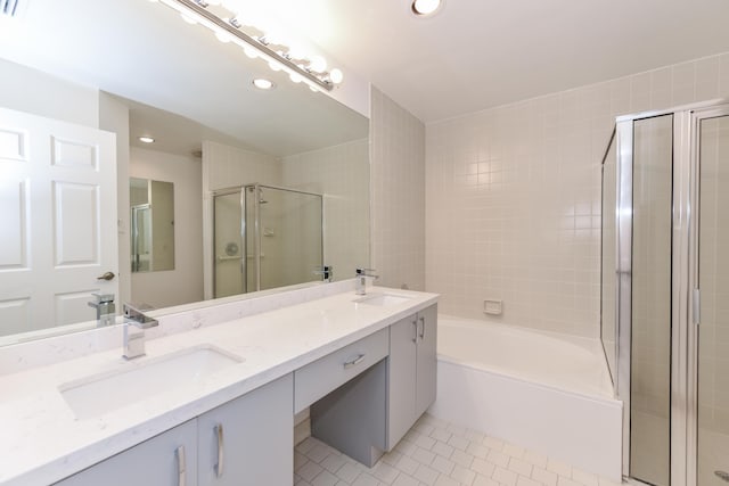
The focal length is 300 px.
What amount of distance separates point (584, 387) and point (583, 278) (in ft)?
3.09

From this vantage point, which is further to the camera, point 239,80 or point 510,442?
point 510,442

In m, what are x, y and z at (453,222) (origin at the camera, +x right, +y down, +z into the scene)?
(0.82, -0.19, 2.77)

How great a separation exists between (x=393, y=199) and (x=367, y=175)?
38cm

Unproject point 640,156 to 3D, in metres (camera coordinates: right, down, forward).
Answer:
(1.33, -0.42, 1.46)

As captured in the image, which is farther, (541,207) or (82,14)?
(541,207)

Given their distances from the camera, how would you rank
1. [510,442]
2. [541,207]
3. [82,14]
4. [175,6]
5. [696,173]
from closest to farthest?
[82,14], [175,6], [696,173], [510,442], [541,207]

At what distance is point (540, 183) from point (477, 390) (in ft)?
5.37

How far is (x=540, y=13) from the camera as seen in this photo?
148cm

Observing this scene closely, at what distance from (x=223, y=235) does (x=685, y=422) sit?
7.39ft

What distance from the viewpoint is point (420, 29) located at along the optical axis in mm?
1600

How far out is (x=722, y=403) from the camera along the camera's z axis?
1466mm

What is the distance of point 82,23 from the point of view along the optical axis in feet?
3.17

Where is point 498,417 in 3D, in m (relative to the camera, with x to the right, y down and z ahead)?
(0.77, 1.00, 1.74)

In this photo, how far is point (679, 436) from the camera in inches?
53.8

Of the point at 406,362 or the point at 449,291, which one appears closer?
the point at 406,362

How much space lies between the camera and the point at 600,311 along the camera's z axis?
7.12 feet

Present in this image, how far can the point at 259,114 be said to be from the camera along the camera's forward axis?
154 cm

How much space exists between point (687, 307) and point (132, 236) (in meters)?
2.31

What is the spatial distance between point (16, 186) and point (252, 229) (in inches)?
31.3

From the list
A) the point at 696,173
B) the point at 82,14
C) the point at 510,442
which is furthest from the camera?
the point at 510,442

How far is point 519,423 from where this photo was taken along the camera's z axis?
5.51ft

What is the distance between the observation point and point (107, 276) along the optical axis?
1.02 m
